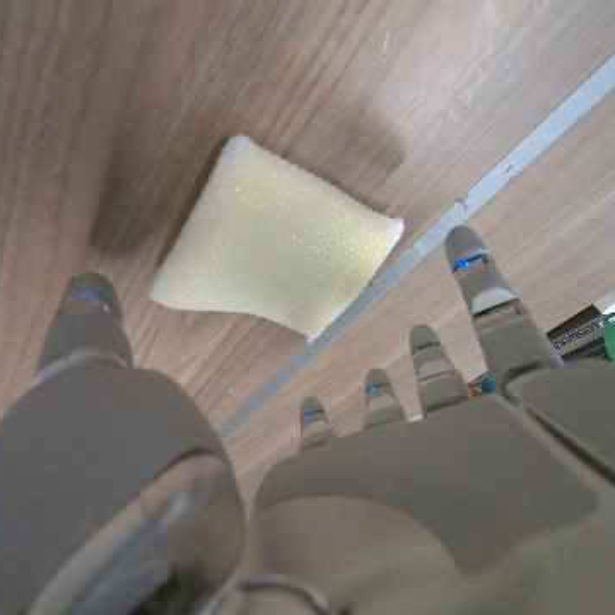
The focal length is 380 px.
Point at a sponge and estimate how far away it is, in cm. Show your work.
Pixel: (282, 246)
Opposite edges: (247, 313), (319, 177)
Size in pixels = sqrt((319 - 247)**2 + (313 - 177)**2) = 154 px
Physical size ~ 6.6 cm
Distance from the camera = focal length * physical size / size in pixels = 380 * 6.6 / 154 = 16.3 cm
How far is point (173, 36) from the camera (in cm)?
11.4
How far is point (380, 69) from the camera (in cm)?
13.9
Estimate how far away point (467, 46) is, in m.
0.142
